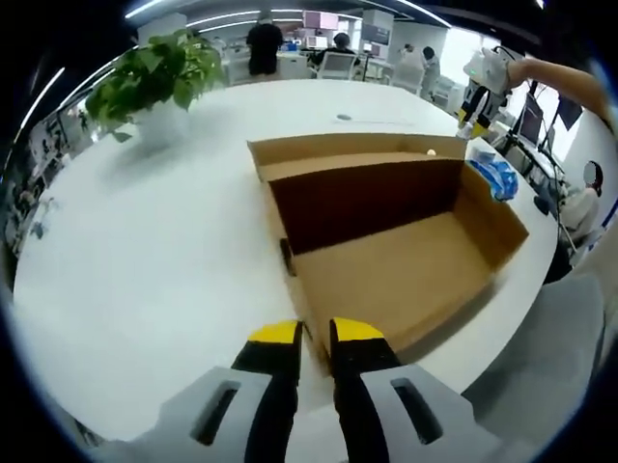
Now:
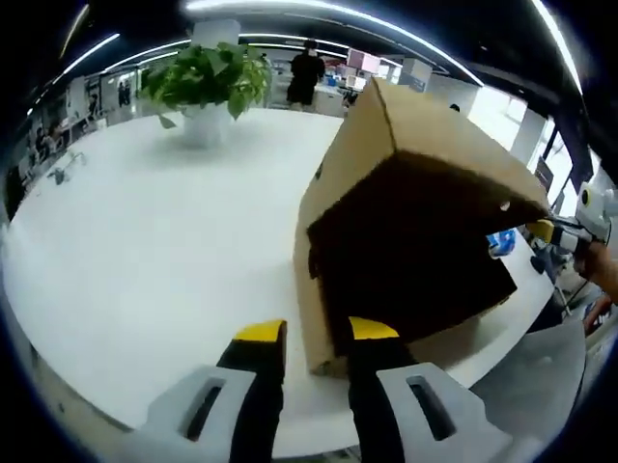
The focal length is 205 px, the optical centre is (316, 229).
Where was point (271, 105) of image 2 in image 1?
[234, 83]
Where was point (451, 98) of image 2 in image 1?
[421, 41]
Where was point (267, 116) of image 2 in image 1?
[228, 95]
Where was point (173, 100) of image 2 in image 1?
[120, 113]
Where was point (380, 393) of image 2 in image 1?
on the gripper
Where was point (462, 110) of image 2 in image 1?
[435, 51]
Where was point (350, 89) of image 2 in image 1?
[312, 49]
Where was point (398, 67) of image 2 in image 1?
[358, 20]
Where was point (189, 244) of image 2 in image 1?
[166, 261]
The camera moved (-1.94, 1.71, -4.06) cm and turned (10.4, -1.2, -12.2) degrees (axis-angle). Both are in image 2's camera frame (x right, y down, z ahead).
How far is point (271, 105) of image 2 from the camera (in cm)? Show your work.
In image 1: (234, 83)
Lens distortion: too large to triangulate
Estimated depth ≈ 264.1 cm
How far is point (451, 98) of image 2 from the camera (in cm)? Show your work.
In image 1: (421, 41)
Lens distortion: too large to triangulate
Estimated depth ≈ 397.4 cm
